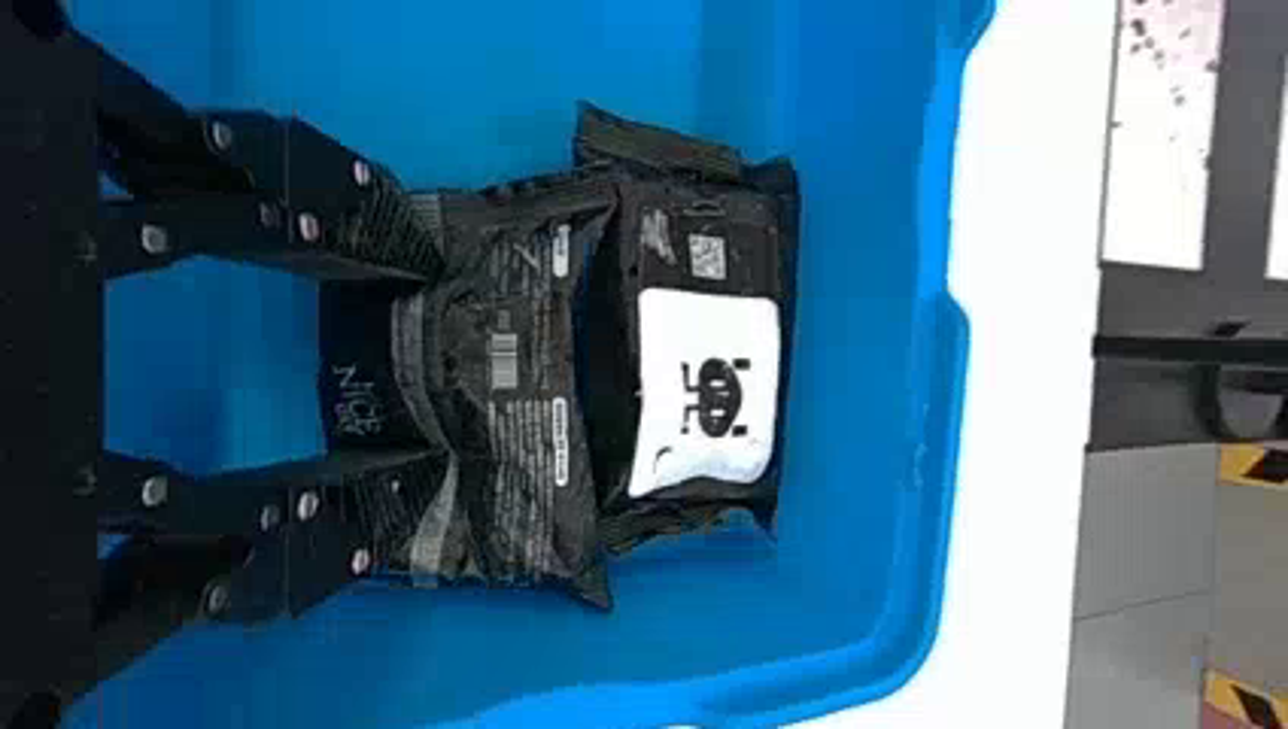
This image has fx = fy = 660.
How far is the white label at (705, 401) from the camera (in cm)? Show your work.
Actual span ≈ 5.7 cm
Edges: (702, 475), (711, 296)
Apparent span = √((711 - 702)² + (475 - 296)²) = 179 px
Depth = focal length · actual span / apparent span = 660 · 5.7 / 179 = 21.0 cm
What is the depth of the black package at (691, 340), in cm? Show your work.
Actual span ≈ 12.7 cm
Edges: (685, 138), (697, 526)
Apparent span = √((697 - 685)² + (526 - 138)²) = 388 px
Depth = focal length · actual span / apparent span = 660 · 12.7 / 388 = 21.6 cm
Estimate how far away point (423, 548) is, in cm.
18.4
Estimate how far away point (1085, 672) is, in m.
1.623
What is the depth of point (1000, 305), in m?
0.308
